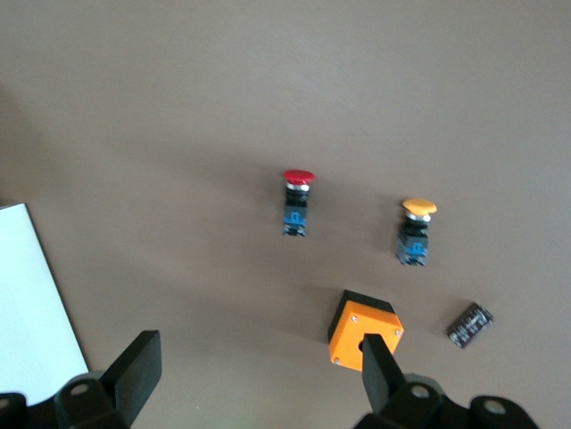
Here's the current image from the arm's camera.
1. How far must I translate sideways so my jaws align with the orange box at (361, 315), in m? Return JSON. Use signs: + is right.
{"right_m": 0.107}
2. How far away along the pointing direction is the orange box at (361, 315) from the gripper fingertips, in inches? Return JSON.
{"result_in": 10.3}
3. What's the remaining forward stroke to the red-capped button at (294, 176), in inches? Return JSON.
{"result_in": 10.3}
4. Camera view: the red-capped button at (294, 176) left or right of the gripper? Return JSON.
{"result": "right"}
